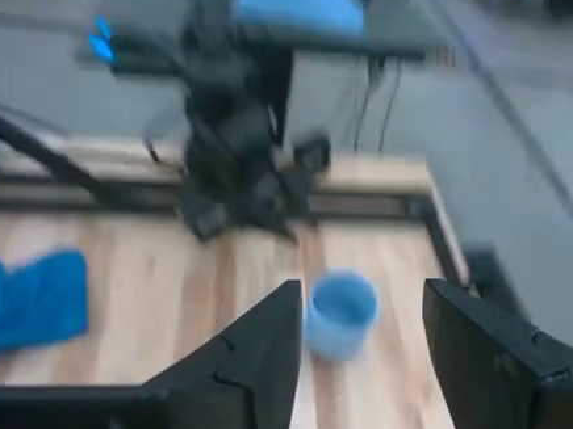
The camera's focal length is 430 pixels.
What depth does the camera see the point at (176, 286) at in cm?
Roughly 61.7 cm from the viewpoint.
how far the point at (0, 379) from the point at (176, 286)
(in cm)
Roughly 22.1 cm in a straight line.
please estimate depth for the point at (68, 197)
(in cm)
Depth: 69.3 cm.
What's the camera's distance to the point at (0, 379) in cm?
Somewhere near 50.9 cm.
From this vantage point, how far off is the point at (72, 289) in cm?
Close to 58.3 cm.
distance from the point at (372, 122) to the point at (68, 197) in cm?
222.9 cm or so.
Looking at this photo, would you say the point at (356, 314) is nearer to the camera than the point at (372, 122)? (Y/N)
Y.
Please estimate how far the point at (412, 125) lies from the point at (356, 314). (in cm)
Somewhere around 237.3 cm.
